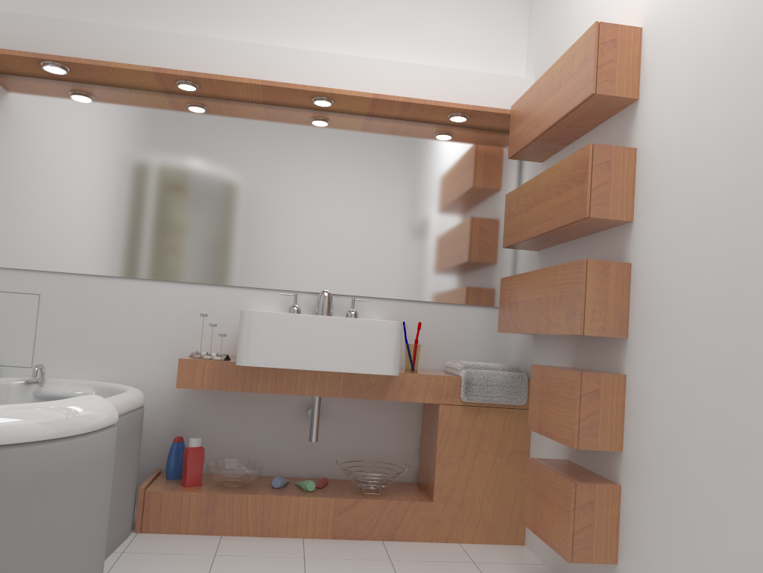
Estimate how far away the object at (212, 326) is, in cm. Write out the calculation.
Edge pixels: (207, 314), (207, 359)
True size ≈ 19.7 cm
Apparent size = 359 - 314 = 45 px
Focal length ≈ 660 px
Distance = focal length · true size / apparent size = 660 · 19.7 / 45 = 288.9 cm
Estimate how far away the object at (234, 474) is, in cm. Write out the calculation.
Edge pixels: (207, 472), (260, 472)
True size ≈ 23.2 cm
Apparent size = 260 - 207 = 53 px
Distance = focal length · true size / apparent size = 660 · 23.2 / 53 = 288.9 cm
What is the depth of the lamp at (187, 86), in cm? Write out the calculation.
Edge pixels: (176, 84), (198, 88)
True size ≈ 10.0 cm
Apparent size = √((198 - 176)² + (88 - 84)²) = 22 px
Distance = focal length · true size / apparent size = 660 · 10.0 / 22 = 300.0 cm
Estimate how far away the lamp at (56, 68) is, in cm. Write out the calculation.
Edge pixels: (40, 63), (69, 70)
True size ≈ 12.6 cm
Apparent size = √((69 - 40)² + (70 - 63)²) = 30 px
Distance = focal length · true size / apparent size = 660 · 12.6 / 30 = 277.2 cm
